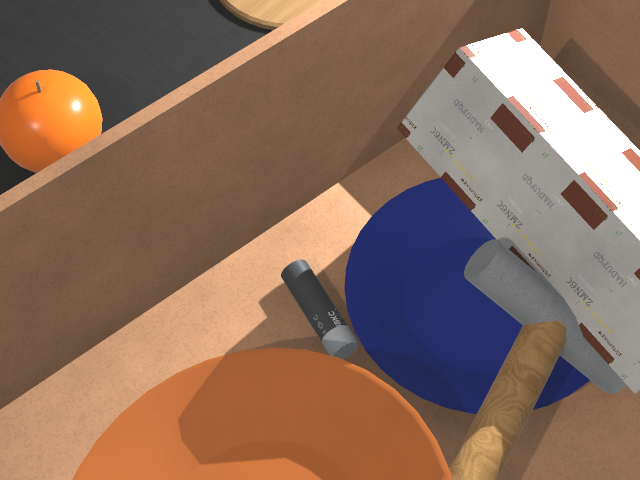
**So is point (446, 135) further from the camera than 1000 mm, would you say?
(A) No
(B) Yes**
A

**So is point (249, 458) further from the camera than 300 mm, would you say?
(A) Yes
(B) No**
A

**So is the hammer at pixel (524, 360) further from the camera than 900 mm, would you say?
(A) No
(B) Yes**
A

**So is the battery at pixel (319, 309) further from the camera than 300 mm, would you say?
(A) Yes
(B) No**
A

